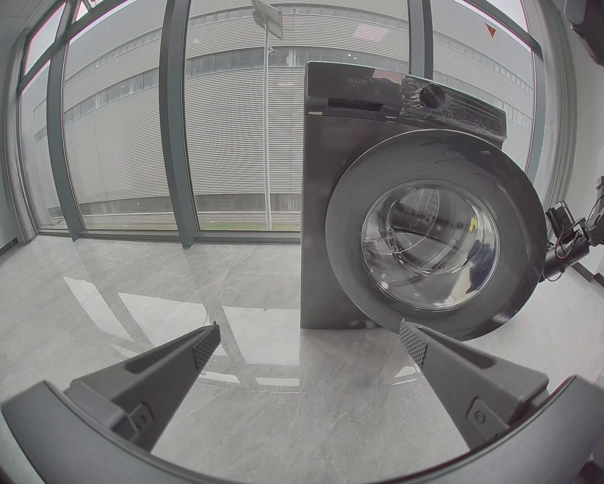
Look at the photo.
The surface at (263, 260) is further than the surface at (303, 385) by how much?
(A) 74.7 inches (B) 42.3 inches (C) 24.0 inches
C
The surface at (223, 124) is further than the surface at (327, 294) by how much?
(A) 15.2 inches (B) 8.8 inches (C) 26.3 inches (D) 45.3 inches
A
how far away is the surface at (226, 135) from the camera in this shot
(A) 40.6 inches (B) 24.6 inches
A
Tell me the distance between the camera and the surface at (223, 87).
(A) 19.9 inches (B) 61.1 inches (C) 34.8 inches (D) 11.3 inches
C
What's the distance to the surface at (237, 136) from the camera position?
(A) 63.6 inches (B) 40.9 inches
B
